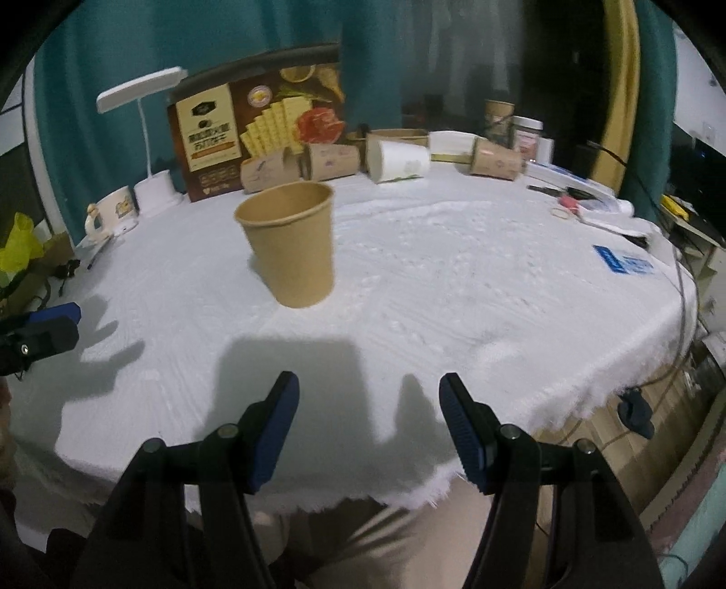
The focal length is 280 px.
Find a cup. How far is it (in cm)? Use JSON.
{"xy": [286, 221], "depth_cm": 15.4}
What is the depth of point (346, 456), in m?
0.128
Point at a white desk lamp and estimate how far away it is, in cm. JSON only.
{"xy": [154, 191], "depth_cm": 43.3}
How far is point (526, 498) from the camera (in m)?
0.045
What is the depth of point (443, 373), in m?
0.162
